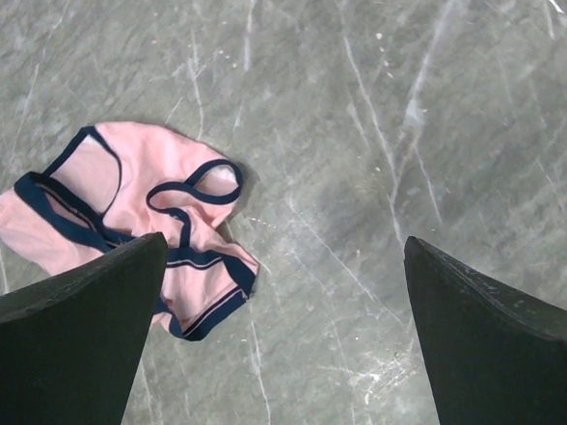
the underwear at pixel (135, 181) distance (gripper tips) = 0.210 meters
